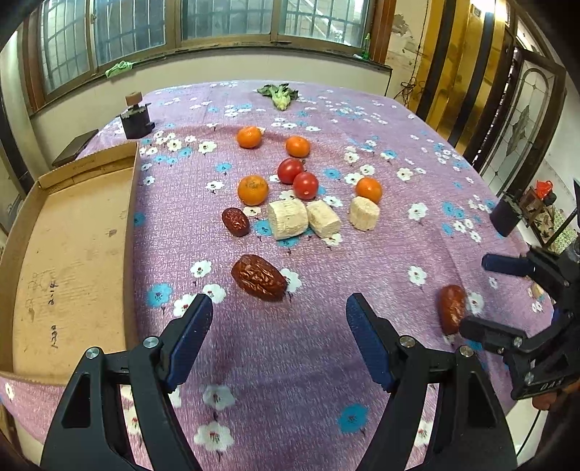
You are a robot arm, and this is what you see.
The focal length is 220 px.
Which direction, right or left as seen in the image, should the brown knob be nudged to get it farther from the wrinkled red date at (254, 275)?
Answer: Left.
If this shot were printed on clear film and looked at from the front, would the brown knob appear on the right or left of the wrinkled red date?
Answer: Left.
Using top-left origin pixel coordinates, which of the brown knob or the wrinkled red date has the maximum vertical coordinate?
Answer: The wrinkled red date.
